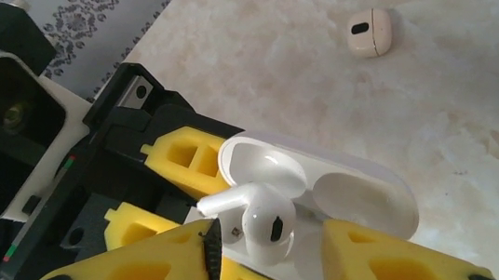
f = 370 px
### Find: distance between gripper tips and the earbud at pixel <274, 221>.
The earbud at pixel <274, 221> lies roughly 0.005 m from the fingertips.

